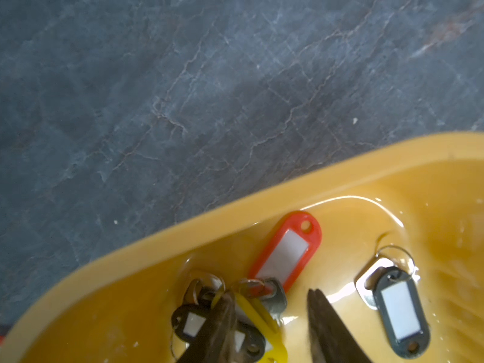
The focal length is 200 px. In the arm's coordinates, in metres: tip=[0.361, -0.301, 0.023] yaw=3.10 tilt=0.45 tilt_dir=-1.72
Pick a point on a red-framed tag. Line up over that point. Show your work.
Red-framed tag: at (282, 261)
Spot straight below the gripper: (270, 289)
Offset right in the image ≈ 0.006 m
Offset up in the image ≈ 0.012 m
Image right, in the arm's axes = (cos(yaw), sin(yaw)) = (cos(3.10), sin(3.10)) = (-0.999, 0.042)
Image up, in the arm's axes = (-sin(yaw), cos(yaw)) = (-0.042, -0.999)
Move = offset right · image right + offset up · image up = 0.006 · (-0.999, 0.042) + 0.012 · (-0.042, -0.999) = (-0.006, -0.012) m
New position = tip + move = (0.361, -0.301) + (-0.006, -0.012) = (0.355, -0.313) m
Length of the move = √((-0.006)² + (-0.012)²) = 0.013 m
Lined up before the move (within 0.02 m)? 0.013 < 0.02, so yes
